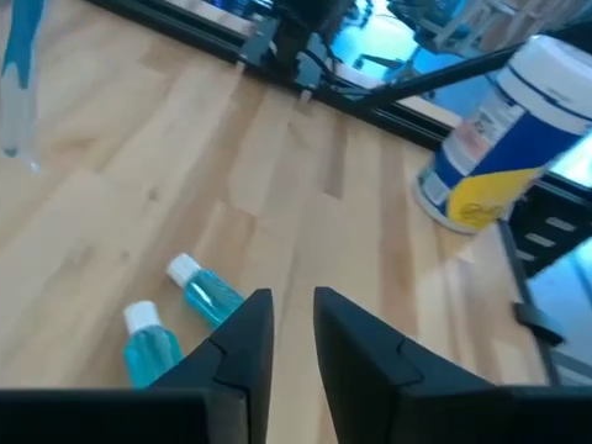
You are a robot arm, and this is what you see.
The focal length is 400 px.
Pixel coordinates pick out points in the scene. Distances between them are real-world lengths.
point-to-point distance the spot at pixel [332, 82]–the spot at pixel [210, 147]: 27.6 centimeters.
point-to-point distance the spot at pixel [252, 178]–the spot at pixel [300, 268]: 12.2 centimeters.
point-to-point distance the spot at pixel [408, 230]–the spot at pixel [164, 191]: 28.6 centimeters.
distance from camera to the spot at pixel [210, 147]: 44.7 centimeters.
